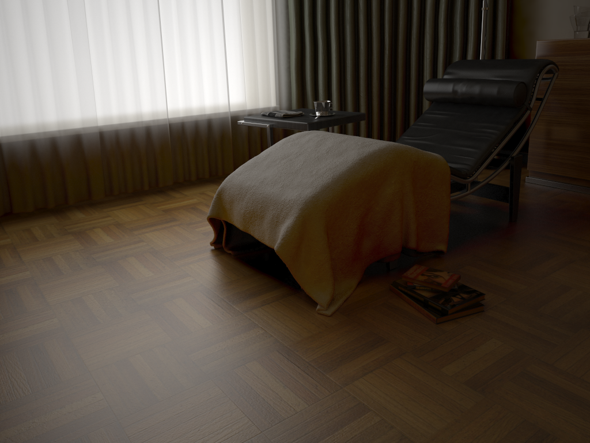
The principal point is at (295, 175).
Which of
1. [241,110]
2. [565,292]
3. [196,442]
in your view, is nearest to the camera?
[196,442]

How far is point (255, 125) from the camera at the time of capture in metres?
2.89

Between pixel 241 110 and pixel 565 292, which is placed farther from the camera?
pixel 241 110

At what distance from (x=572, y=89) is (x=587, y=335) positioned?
6.17 ft

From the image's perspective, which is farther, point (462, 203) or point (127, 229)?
point (462, 203)

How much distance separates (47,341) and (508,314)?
152 cm

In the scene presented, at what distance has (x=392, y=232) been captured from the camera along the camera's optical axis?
2006 mm

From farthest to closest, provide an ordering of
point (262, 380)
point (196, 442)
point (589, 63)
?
point (589, 63) → point (262, 380) → point (196, 442)

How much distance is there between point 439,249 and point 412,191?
32 cm

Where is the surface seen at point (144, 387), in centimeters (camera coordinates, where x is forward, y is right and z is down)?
(140, -41, 58)

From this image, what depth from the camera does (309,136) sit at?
230cm

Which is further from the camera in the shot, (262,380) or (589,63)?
(589,63)

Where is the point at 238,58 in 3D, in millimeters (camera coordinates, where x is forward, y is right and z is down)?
(3579, -395, -823)

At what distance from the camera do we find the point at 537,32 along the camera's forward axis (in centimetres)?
353

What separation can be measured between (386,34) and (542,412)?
2.87 meters

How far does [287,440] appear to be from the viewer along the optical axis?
119cm

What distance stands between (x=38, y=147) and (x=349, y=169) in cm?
196

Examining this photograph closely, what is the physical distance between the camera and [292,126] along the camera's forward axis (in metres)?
2.72

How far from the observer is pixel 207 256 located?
229cm

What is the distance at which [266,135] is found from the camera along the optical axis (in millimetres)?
3845

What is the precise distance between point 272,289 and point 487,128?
1380 mm

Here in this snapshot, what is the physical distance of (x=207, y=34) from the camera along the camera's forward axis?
3.42 metres

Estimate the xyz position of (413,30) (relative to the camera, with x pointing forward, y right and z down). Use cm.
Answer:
(364, 85, -103)
